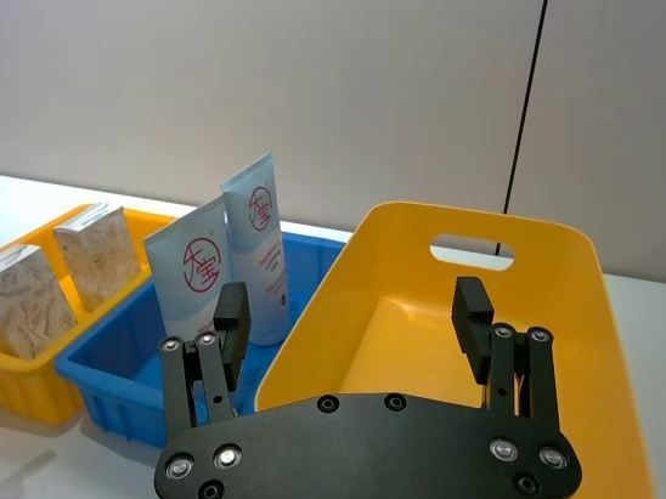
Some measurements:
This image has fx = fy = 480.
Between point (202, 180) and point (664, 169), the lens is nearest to point (664, 169).
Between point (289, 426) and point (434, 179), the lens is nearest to point (289, 426).
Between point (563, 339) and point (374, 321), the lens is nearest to point (563, 339).
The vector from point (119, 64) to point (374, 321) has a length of 48.1 centimetres.
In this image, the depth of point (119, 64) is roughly 63.2 centimetres.
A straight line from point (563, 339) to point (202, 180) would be 51.9 centimetres long.
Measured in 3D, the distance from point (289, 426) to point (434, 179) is 50.0 centimetres.
